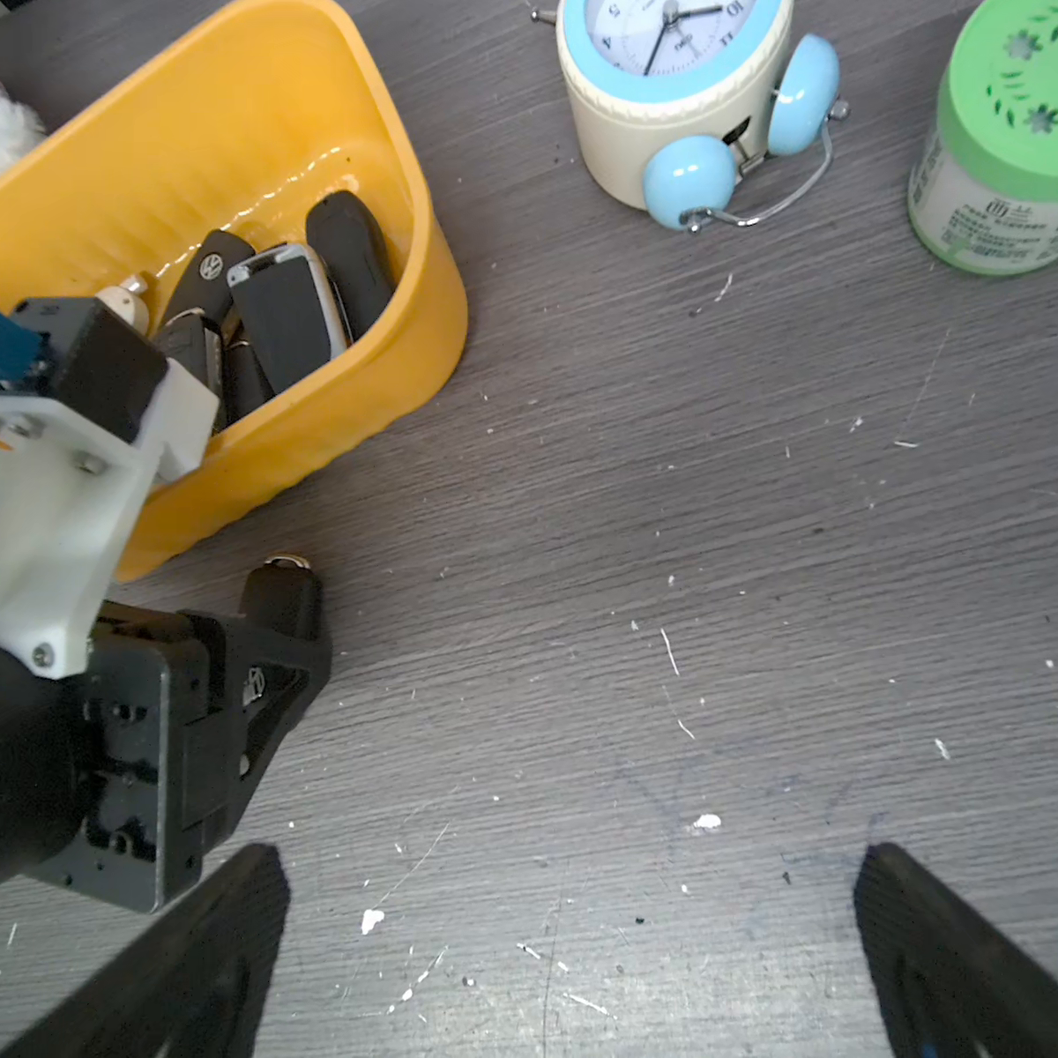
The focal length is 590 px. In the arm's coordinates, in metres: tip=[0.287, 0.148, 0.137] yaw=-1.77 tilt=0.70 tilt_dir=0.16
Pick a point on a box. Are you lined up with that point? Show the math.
Box: pixel (207, 120)
Spot straight below the gripper: (690, 749)
Offset right in the picture ≈ -0.189 m
Offset up in the picture ≈ 0.236 m
Picture right, in the arm's axes = (cos(yaw), sin(yaw)) = (cos(-1.77), sin(-1.77)) = (-0.198, -0.980)
Picture up, in the arm's axes = (-sin(yaw), cos(yaw)) = (0.980, -0.198)
Move = offset right * picture right + offset up * picture up = -0.189 * (-0.198, -0.980) + 0.236 * (0.980, -0.198) = (0.269, 0.138) m
Target = tip + move = (0.287, 0.148) + (0.269, 0.138) = (0.556, 0.286) m
Distance to move = sqrt(0.269^2 + 0.138^2) = 0.302 m
Lined up (within 0.02 m)? 0.302 >= 0.02, so no
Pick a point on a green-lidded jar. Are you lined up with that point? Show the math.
Green-lidded jar: pixel (1048, 137)
Spot straight below the gripper: (690, 749)
Offset right in the picture ≈ 0.111 m
Offset up in the picture ≈ 0.166 m
Picture right, in the arm's axes = (cos(yaw), sin(yaw)) = (cos(-1.77), sin(-1.77)) = (-0.198, -0.980)
Picture up, in the arm's axes = (-sin(yaw), cos(yaw)) = (0.980, -0.198)
Move = offset right * picture right + offset up * picture up = 0.111 * (-0.198, -0.980) + 0.166 * (0.980, -0.198) = (0.141, -0.142) m
Target = tip + move = (0.287, 0.148) + (0.141, -0.142) = (0.428, 0.006) m
Distance to move = sqrt(0.141^2 + (-0.142)^2) = 0.200 m
Lined up (within 0.02 m)? 0.200 >= 0.02, so no
